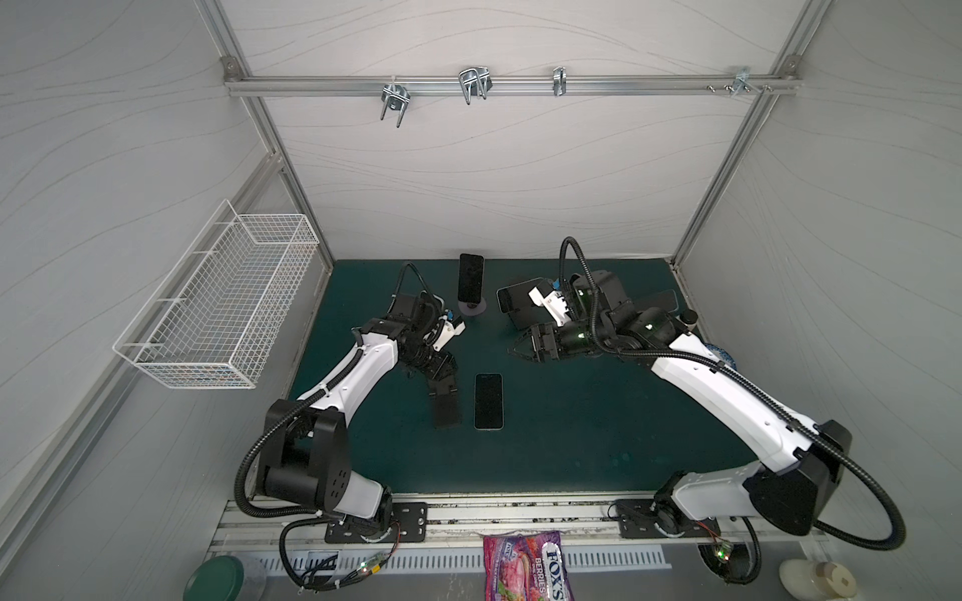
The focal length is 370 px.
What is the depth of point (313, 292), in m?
1.188
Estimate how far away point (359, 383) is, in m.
0.516
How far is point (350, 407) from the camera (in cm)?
49.7
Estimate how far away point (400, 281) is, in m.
0.728
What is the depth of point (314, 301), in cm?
118.9
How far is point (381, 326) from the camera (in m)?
0.638
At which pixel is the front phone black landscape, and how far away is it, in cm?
(489, 389), 93.7 cm
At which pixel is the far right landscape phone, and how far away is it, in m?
(666, 301), 0.939 m
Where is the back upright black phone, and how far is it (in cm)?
(470, 287), 106.7 cm
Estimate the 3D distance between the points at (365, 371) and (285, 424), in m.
0.124
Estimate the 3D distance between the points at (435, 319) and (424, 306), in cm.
3.8
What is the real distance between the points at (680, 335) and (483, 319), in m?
0.674
